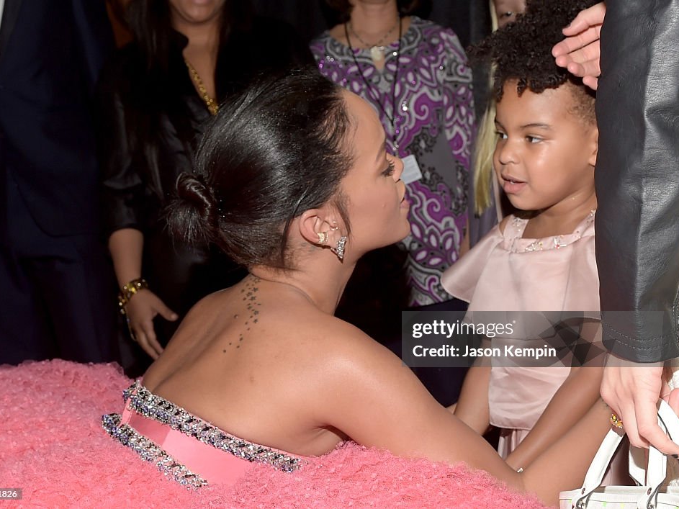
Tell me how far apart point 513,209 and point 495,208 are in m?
0.08

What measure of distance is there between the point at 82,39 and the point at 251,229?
1.66 meters

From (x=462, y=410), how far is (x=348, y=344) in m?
0.80

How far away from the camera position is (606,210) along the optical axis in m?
1.22

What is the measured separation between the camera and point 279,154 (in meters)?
1.53

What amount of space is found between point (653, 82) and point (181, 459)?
959 mm

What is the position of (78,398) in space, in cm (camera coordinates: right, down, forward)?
(-56, 31, 171)

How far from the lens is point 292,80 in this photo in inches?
64.6

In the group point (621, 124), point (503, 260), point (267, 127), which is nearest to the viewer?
point (621, 124)

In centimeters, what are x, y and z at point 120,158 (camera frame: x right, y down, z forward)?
(-71, -31, 257)

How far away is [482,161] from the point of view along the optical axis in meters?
2.46

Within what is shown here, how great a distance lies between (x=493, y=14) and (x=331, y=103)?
1.24 metres

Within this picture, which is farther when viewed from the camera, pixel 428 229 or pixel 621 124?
pixel 428 229

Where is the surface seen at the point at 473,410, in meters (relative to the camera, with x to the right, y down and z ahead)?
(0.34, 0.40, 2.05)

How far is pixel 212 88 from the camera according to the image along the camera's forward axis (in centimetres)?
259

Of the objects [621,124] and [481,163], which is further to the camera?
[481,163]

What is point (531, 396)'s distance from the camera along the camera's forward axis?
1934 millimetres

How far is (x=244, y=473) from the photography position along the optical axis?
1.33 metres

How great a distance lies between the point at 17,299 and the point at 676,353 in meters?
2.42

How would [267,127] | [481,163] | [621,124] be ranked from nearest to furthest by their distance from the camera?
1. [621,124]
2. [267,127]
3. [481,163]

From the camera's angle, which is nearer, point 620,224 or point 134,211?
point 620,224

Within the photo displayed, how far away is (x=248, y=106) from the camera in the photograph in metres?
1.58

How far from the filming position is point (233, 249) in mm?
1616
